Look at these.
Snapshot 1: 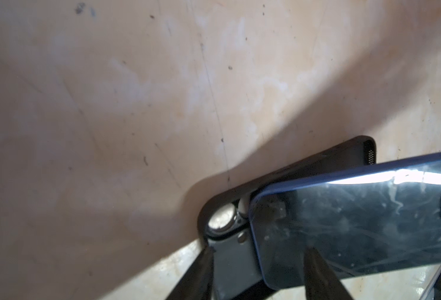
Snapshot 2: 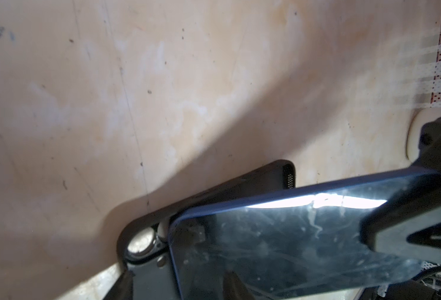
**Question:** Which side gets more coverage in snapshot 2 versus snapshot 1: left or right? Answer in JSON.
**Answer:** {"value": "right"}

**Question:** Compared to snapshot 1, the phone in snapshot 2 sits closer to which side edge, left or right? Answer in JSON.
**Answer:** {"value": "left"}

